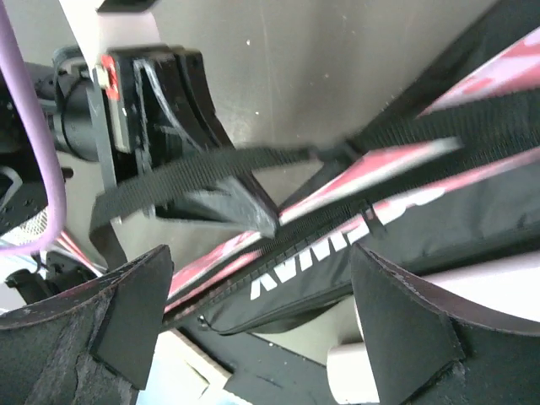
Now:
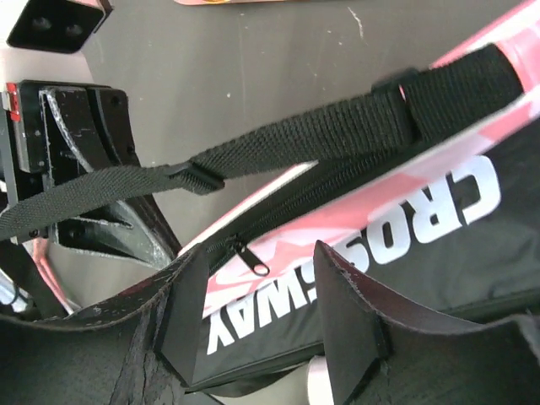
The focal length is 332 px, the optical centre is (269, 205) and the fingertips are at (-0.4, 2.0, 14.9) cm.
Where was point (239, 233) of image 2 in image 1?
[367, 196]
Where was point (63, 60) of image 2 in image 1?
[137, 22]
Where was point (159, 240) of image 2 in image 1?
[262, 206]
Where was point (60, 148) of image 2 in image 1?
[154, 121]
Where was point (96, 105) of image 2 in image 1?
[182, 71]
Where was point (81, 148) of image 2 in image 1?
[181, 122]
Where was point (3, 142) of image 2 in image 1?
[97, 119]
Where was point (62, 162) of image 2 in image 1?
[157, 136]
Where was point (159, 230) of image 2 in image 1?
[260, 197]
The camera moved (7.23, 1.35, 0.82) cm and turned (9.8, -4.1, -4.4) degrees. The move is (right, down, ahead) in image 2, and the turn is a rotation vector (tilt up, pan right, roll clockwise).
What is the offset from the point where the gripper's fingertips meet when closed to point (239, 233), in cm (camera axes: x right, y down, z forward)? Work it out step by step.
In image 1: (367, 196)
Lens distortion: small
Without the rotation = (367, 196) rotated by (-9.8, 4.1, 4.4) degrees = (393, 262)
Disparity in x = 393 - 239 = 154 px
Pixels from centre = 393 - 269 = 124 px
Depth = (focal length × move right - pixels from centre × move ahead) / disparity = (332 × 7.23 - 124 × 0.82) / 154 = (2400.36 - 101.68) / 154 = 2298.68 / 154 = 14.9 cm
Right of the camera = (x - centre x) × depth / focal length = (239 - 269) × 14.9 / 332 = -1.3 cm
Down from the camera = (y - centre y) × depth / focal length = (233 - 205) × 14.9 / 332 = 1.3 cm
From the fingertips = (right, down, depth) - fingertips = (-1.3, 1.3, 14.9) - (-0.4, 2.0, 14.9) = (-0.9, -0.7, 0.0) cm
Between the fingers? maybe
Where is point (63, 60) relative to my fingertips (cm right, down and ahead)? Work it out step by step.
In image 1: (137, 22)
Lens distortion: small
Without the rotation = (137, 22) rotated by (-9.8, 4.1, 4.4) degrees = (183, 86)
Disparity in x = 183 - 63 = 120 px
Pixels from centre = 183 - 269 = -86 px
Depth = (focal length × move right - pixels from centre × move ahead) / disparity = (332 × 7.23 - (-86) × 0.82) / 120 = (2400.36 - (-70.52)) / 120 = 2470.88 / 120 = 20.6 cm
Right of the camera ≈ -13.0 cm
Down from the camera ≈ -9.1 cm
From the fingertips = (right, down, depth) - fingertips = (-13.0, -9.1, 20.6) - (-0.4, 2.0, 14.9) = (-12.6, -11.1, 5.7) cm
Between the fingers? no
